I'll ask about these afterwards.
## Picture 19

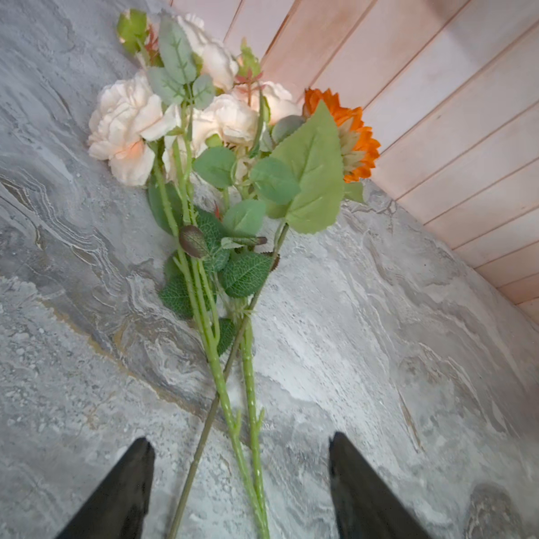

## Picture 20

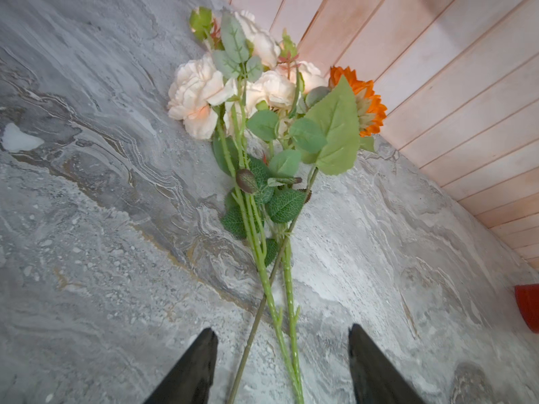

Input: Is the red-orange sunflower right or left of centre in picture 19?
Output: right
